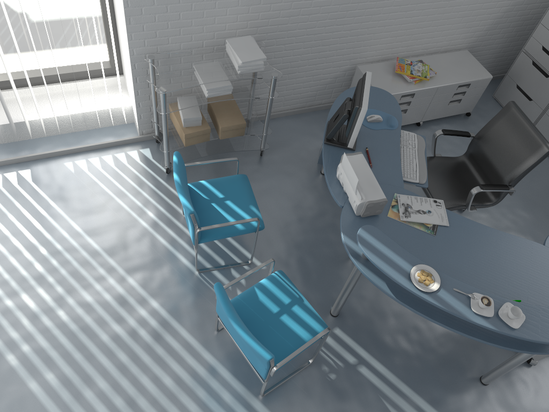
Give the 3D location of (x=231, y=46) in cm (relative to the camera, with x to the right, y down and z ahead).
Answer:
(-30, -111, 331)

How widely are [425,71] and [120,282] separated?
306 centimetres

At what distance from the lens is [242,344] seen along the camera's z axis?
101 inches

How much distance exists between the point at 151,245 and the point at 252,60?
1468mm

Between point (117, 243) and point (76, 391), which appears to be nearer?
point (76, 391)

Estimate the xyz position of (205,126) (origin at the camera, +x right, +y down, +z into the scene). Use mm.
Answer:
(-515, -595, 3551)

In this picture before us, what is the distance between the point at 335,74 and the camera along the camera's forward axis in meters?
4.24

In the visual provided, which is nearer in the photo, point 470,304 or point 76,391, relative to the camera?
point 470,304

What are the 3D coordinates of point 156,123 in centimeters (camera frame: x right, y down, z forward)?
(-91, -64, 369)

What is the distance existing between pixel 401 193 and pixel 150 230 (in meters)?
1.77

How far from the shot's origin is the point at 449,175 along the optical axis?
3.58 meters

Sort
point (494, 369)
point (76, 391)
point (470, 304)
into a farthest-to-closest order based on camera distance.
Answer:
point (494, 369)
point (76, 391)
point (470, 304)

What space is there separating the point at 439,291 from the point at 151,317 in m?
1.77

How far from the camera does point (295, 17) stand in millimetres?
3588

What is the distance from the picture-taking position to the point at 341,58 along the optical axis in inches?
162

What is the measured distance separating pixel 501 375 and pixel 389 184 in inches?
53.6

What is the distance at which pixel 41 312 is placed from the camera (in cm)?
297

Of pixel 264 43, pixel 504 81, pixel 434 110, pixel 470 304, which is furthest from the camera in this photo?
pixel 504 81

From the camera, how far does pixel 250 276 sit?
10.9ft

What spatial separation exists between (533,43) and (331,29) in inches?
80.8

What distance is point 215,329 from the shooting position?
3.02 m

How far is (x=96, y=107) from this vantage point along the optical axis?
3.84m
